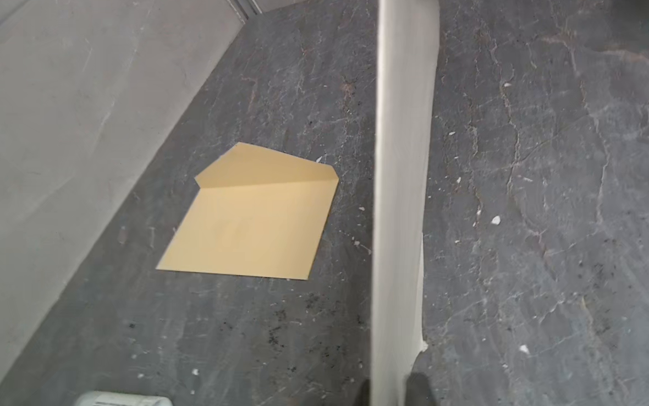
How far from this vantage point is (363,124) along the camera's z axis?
0.442m

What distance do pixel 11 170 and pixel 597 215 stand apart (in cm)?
67.1

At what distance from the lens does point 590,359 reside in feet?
0.686

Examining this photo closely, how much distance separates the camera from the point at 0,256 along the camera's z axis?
1.781 feet

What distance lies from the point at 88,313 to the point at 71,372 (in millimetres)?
65

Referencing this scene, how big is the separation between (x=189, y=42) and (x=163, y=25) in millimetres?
49

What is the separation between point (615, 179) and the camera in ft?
0.831

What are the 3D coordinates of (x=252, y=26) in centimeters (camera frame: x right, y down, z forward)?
(-13.9, -33.6, 78.0)

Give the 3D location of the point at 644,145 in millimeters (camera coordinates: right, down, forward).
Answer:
(257, -43, 254)

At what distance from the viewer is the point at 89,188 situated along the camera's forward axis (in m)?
0.617

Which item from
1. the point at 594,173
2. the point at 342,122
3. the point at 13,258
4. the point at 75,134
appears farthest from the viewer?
the point at 75,134

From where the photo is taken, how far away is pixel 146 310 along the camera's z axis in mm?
454

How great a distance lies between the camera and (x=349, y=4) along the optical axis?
2.079 ft

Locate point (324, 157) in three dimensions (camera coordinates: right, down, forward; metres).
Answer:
(0.003, -0.052, 0.449)

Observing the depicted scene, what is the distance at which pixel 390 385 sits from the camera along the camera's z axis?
0.084m

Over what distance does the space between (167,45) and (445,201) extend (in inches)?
23.90

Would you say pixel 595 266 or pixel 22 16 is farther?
pixel 22 16

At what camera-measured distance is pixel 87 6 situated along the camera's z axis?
0.619 metres

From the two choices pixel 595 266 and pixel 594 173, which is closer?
pixel 595 266

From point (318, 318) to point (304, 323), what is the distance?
0.51 inches

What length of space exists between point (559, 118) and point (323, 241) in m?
0.252

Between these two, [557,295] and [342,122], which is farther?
[342,122]

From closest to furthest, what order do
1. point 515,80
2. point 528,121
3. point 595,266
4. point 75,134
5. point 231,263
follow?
point 595,266 → point 528,121 → point 515,80 → point 231,263 → point 75,134
